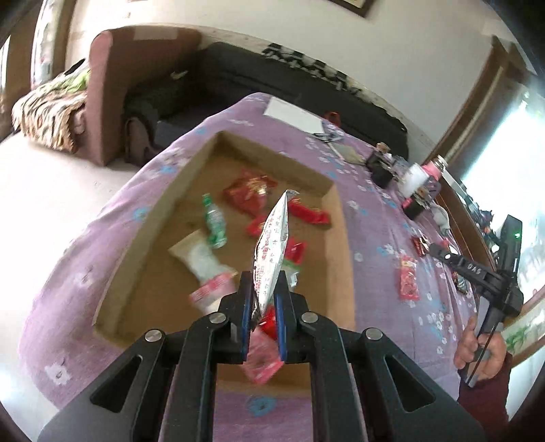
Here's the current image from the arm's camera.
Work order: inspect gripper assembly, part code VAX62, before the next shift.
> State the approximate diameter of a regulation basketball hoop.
About 18 inches (46 cm)
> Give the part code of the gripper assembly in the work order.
VAX62
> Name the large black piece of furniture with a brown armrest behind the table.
A sofa
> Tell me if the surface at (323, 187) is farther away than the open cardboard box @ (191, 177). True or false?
true
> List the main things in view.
Open box, small packets, table with patterned cloth, sofa, gripper, a person's hand
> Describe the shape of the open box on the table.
It is rectangular with rounded corners.
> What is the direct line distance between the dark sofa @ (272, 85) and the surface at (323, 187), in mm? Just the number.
1306
